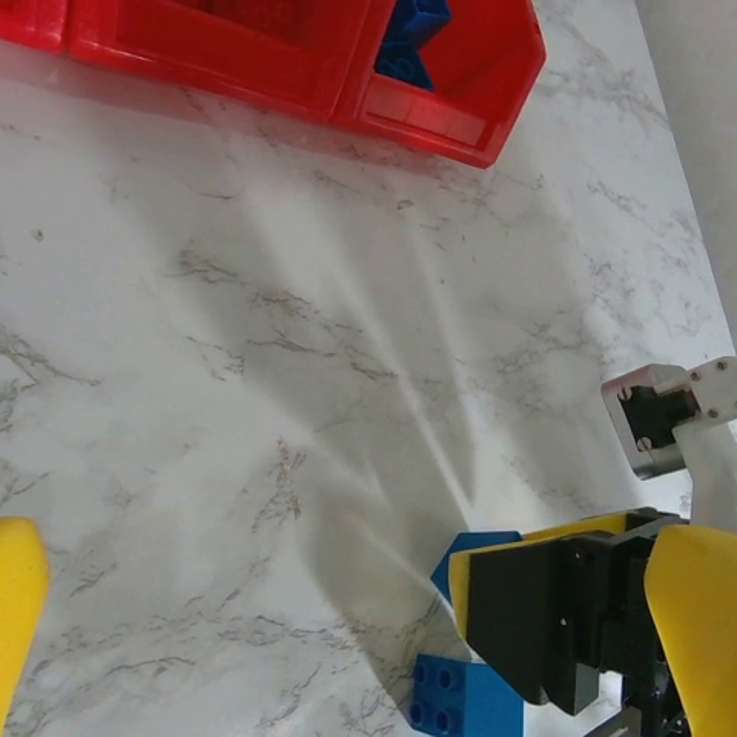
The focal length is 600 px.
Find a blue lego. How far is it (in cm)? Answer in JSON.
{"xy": [462, 699], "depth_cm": 24.9}
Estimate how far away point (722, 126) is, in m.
0.633
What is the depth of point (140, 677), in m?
0.209
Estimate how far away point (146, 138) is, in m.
0.263
